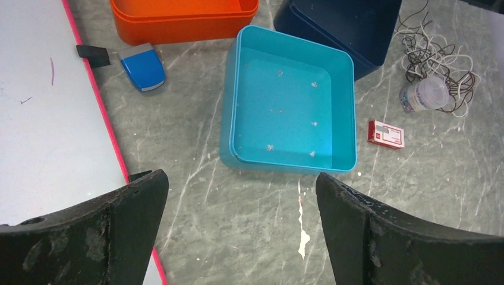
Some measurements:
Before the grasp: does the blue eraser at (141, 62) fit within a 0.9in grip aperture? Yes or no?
No
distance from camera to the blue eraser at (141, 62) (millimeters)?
Approx. 312mm
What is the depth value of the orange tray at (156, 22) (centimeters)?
Approx. 29.9cm
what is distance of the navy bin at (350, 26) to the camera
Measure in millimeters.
Approx. 480mm
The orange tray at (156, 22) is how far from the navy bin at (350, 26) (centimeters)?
Approx. 35.9cm
